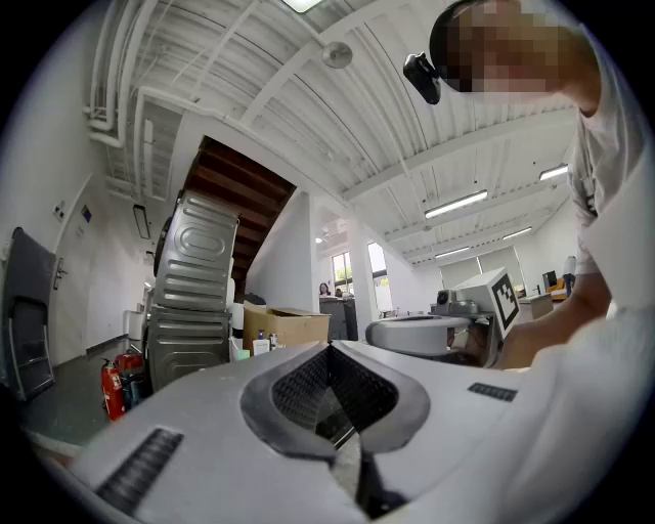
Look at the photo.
Operator: Can you tell how far the white bottle near (259, 345) is from the camera? Don't use digits.
Robot: seventy-five centimetres
Operator: Which object lies further away from the lens, pixel (406, 273) or pixel (367, 292)?
Robot: pixel (406, 273)
Operator: Roughly how far is pixel (363, 247) from the white bottle near (259, 345) in the actual scene? Don't use digits.
Robot: two hundred two centimetres
